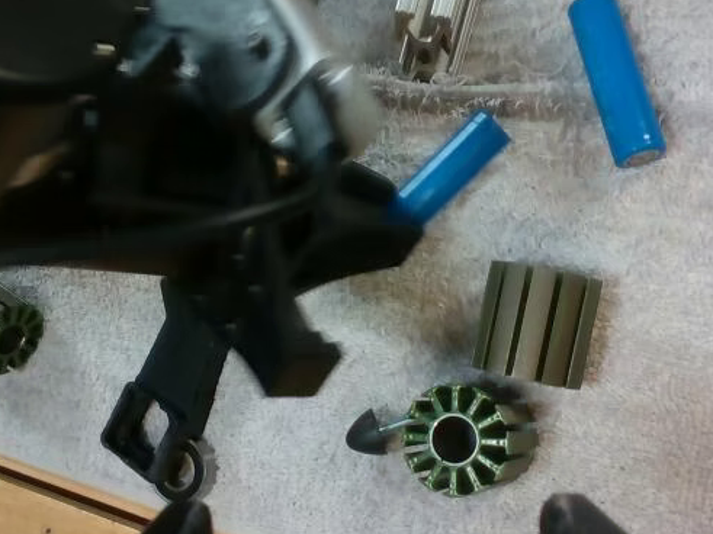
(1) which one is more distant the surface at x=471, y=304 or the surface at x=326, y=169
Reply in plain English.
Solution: The surface at x=471, y=304 lies farther out.
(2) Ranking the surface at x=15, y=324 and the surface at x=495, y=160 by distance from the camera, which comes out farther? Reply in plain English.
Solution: It's the surface at x=15, y=324.
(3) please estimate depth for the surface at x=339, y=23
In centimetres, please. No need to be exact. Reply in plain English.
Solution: Roughly 39 cm from the viewpoint.
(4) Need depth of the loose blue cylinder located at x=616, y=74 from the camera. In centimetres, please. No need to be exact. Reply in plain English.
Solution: It's about 32 cm away.
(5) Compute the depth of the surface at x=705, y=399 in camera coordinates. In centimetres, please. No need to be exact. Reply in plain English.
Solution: The depth is 31 cm.
